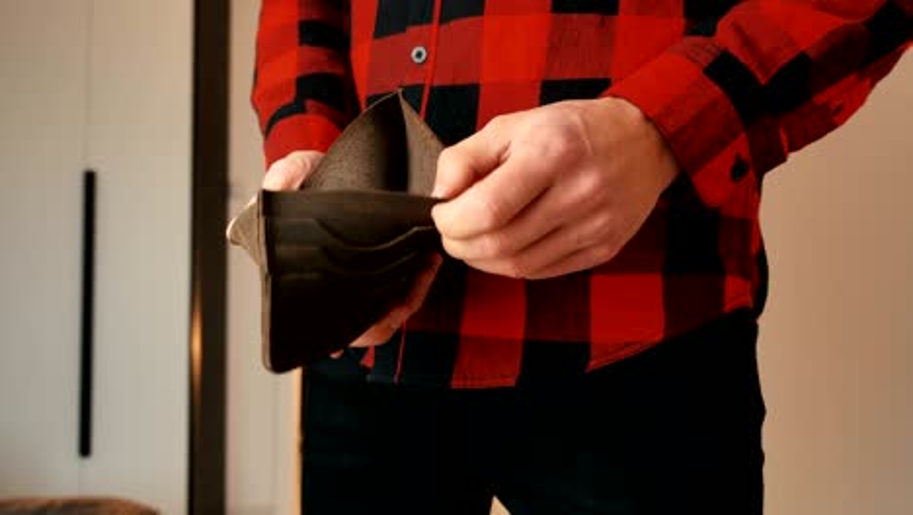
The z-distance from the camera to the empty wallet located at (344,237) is 462 millimetres.
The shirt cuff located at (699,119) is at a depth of 453 millimetres.
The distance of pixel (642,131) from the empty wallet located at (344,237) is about 156 millimetres.
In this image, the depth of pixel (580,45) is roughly 520 millimetres.
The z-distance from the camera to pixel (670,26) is 514 millimetres.
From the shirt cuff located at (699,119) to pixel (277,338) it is 237 millimetres.
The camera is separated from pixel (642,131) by 445 millimetres.
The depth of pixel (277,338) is 465 millimetres.
